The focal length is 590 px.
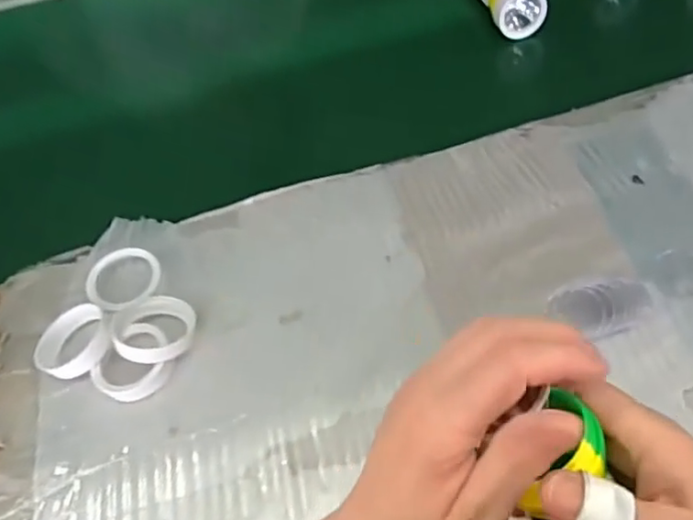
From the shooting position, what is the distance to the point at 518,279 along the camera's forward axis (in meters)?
0.43

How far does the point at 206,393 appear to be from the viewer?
447 mm

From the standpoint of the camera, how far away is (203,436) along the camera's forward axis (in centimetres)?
43.2

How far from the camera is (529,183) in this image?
18.50 inches

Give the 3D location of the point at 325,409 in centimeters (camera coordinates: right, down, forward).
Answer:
(-1.1, 10.2, 41.7)

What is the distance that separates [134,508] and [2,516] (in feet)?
0.27

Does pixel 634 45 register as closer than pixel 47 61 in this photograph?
Yes

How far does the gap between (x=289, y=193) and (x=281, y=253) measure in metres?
0.06

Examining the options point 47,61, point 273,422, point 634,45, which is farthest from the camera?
point 47,61

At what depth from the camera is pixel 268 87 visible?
3.392ft

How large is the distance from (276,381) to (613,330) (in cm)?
24.3

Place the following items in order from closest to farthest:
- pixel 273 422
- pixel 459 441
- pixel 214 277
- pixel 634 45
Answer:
pixel 459 441 → pixel 273 422 → pixel 214 277 → pixel 634 45

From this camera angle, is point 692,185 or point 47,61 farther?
point 47,61

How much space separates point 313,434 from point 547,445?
239 mm

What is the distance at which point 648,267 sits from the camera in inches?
16.30

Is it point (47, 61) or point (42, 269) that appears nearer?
point (42, 269)

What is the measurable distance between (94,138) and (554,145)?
668mm

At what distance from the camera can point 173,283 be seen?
0.50 meters

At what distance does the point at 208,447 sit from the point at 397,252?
0.620ft

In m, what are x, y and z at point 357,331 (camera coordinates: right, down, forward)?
(0.011, 0.052, 0.441)

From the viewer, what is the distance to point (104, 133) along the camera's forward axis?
0.91 m

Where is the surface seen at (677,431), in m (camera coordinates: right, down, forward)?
(0.145, 0.076, 0.236)

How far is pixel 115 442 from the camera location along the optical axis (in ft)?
1.46
